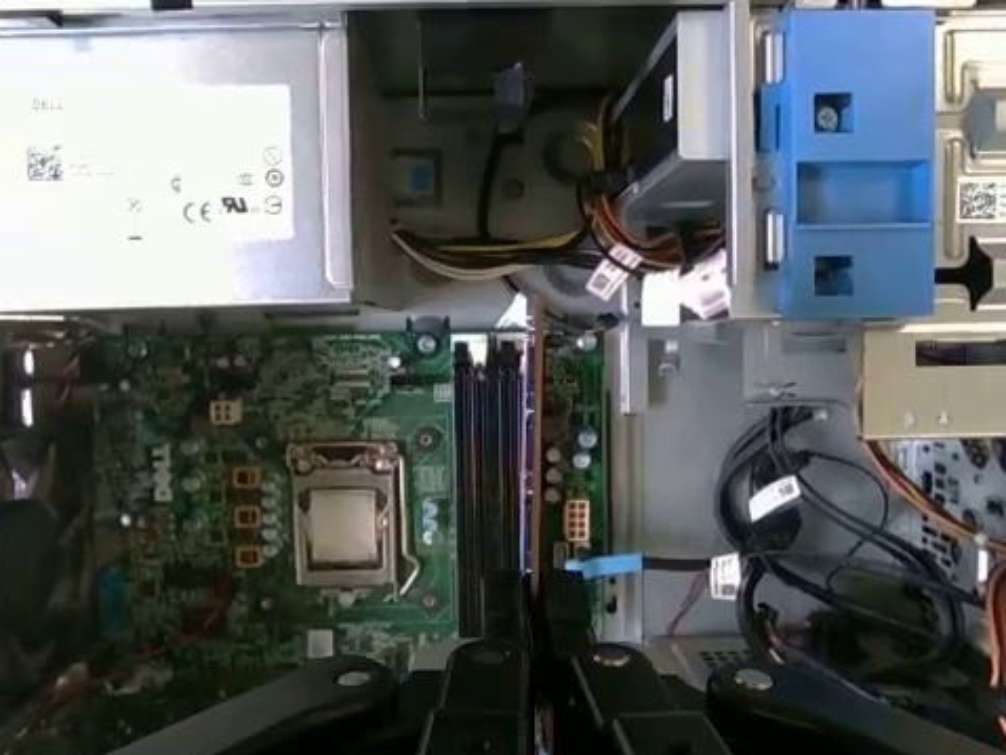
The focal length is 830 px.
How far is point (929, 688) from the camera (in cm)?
32.6
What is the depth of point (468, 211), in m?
0.38
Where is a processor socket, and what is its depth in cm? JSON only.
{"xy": [348, 486], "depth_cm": 37.6}
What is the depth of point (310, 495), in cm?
37.6
